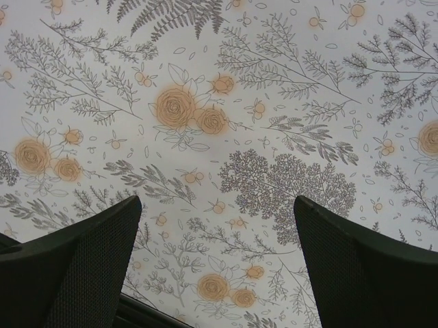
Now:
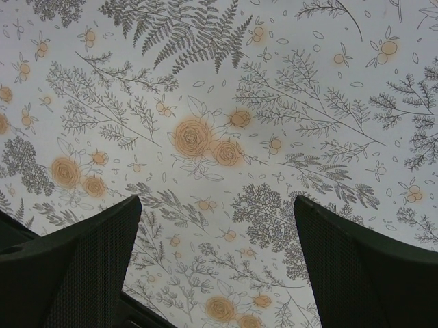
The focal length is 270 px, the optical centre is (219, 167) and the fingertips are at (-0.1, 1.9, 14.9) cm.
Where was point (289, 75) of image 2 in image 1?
[269, 39]
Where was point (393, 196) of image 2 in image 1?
[369, 151]
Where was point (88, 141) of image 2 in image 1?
[59, 118]
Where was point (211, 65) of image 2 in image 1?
[192, 31]
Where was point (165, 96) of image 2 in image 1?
[145, 65]
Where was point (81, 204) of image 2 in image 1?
[53, 191]
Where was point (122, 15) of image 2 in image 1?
out of view
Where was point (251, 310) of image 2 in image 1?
[244, 283]
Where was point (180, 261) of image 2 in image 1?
[167, 241]
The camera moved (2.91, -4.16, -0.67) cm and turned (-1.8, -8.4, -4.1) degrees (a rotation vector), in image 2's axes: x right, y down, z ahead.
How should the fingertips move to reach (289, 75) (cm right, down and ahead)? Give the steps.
Match in image 1: (269, 39)
Lens distortion: small
Corrected for the turn = (269, 39) rotated by (1.8, 8.4, 4.1) degrees = (323, 28)
Parallax in y = 28 - 75 = -47 px
Pixels from centre = 28 - 167 = -139 px
Depth = (focal length * move down - pixels from centre * move ahead) / parallax = (270 * (-4.16) - (-139) * (-0.67)) / (-47) = (-1123.2 - 93.13) / (-47) = -1216.33 / (-47) = 25.9 cm
Right of the camera = (x - centre x) * depth / focal length = (289 - 219) * 25.9 / 270 = 6.7 cm
Down from the camera = (y - centre y) * depth / focal length = (75 - 167) * 25.9 / 270 = -8.8 cm
Offset = (right, down, depth) - fingertips = (6.7, -8.8, 25.9) - (-0.1, 1.9, 14.9) = (6.8, -10.7, 11.0) cm
Would the fingertips close on that exact spot? no
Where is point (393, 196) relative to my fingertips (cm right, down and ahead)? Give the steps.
Match in image 1: (369, 151)
Lens distortion: small
Corrected for the turn = (369, 151) rotated by (1.8, 8.4, 4.1) degrees = (427, 154)
Parallax in y = 154 - 196 = -42 px
Pixels from centre = 154 - 167 = -13 px
Depth = (focal length * move down - pixels from centre * move ahead) / parallax = (270 * (-4.16) - (-13) * (-0.67)) / (-42) = (-1123.2 - 8.71) / (-42) = -1131.91 / (-42) = 27.0 cm
Right of the camera: about 17.7 cm
Down from the camera: about 3.0 cm
Offset = (right, down, depth) - fingertips = (17.7, 3.0, 27.0) - (-0.1, 1.9, 14.9) = (17.8, 1.1, 12.1) cm
Would the fingertips close on that exact spot? no
